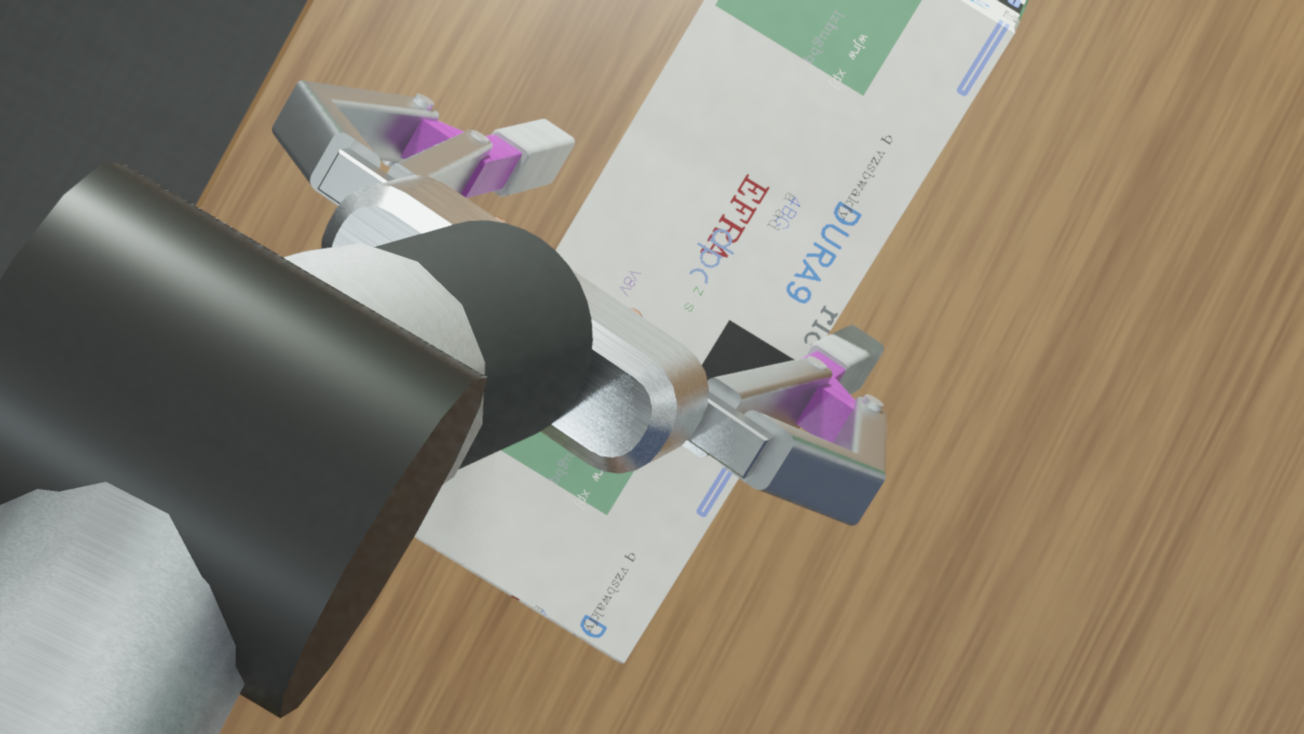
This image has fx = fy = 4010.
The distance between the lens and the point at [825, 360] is 89 cm.
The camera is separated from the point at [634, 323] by 80 cm.
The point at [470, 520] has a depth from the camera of 93 cm.
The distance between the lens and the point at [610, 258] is 91 cm.
